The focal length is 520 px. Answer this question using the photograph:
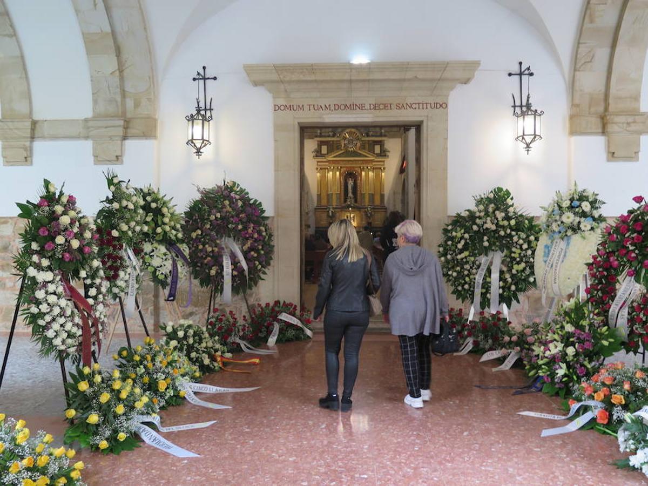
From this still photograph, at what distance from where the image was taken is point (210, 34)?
25.9 feet

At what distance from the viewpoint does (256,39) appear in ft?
25.7

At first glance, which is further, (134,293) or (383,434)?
(134,293)

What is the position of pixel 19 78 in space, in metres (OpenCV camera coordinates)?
(-4.64, -2.50, 7.97)

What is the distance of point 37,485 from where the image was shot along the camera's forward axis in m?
2.57

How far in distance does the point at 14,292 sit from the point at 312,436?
6297 mm

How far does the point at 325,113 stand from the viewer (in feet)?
25.6

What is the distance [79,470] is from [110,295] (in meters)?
1.93

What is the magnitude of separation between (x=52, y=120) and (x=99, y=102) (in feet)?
2.90

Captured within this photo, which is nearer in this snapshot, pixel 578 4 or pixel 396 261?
pixel 396 261

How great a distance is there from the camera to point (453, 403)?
183 inches

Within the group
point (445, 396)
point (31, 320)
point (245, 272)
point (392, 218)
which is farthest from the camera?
point (392, 218)

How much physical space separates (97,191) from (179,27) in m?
2.72

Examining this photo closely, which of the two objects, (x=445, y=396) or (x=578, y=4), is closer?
(x=445, y=396)

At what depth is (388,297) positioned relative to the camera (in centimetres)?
458

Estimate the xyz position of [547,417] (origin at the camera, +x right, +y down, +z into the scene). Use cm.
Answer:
(183, 142, 428)

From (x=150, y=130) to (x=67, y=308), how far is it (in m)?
4.43

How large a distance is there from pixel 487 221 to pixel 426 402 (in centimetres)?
267

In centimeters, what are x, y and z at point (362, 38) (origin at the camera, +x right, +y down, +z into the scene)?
(57, -303, 775)

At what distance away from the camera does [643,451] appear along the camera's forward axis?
3.16 m

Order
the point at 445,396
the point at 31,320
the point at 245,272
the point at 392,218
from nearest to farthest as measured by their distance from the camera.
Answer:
1. the point at 31,320
2. the point at 445,396
3. the point at 245,272
4. the point at 392,218

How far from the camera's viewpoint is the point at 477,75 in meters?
7.71

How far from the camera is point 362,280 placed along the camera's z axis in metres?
4.30
